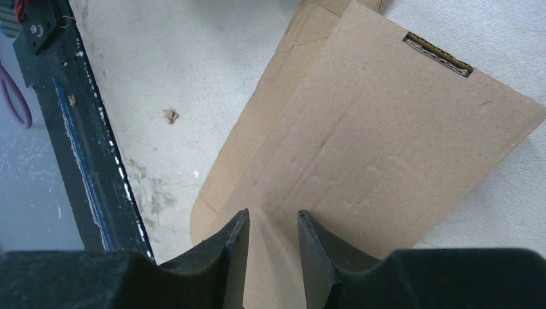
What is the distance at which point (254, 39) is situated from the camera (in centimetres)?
20.9

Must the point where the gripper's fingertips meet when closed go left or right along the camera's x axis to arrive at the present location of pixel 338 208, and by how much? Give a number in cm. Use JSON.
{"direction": "right", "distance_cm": 3.2}

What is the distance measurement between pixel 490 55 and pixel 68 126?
0.41 m

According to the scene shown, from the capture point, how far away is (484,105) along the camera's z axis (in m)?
0.11

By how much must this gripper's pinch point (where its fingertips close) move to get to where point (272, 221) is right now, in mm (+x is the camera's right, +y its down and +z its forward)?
(-1, 10, 11)

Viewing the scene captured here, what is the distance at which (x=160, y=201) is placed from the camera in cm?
27.8

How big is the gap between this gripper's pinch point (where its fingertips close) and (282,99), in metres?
0.09

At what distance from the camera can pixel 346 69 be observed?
130 mm

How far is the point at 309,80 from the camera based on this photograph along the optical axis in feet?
0.46

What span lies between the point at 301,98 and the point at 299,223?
63mm

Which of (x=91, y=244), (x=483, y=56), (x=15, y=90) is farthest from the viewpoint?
(x=15, y=90)

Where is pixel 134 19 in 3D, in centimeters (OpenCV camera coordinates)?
(-14.0, -13.5, 26.9)

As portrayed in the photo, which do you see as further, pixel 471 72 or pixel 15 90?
pixel 15 90

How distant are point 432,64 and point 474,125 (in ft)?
0.10

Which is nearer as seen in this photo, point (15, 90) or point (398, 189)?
point (398, 189)

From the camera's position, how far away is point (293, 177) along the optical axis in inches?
5.91

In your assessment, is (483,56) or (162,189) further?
(162,189)

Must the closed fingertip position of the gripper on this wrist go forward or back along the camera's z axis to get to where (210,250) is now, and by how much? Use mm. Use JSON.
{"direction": "back", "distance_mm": 63}

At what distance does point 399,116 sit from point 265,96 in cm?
11.1

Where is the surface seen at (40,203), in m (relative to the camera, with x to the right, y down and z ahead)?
(-0.330, 0.063, 0.382)

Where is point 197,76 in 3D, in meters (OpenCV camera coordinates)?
(-0.069, -0.070, 0.239)

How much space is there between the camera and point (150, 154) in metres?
0.28

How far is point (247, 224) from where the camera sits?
128mm

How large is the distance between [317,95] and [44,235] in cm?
44.8

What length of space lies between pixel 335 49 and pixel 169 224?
22.8 cm

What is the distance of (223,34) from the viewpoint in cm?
22.2

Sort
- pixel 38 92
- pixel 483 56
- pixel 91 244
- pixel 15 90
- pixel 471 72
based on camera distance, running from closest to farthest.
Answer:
pixel 471 72 → pixel 483 56 → pixel 91 244 → pixel 38 92 → pixel 15 90
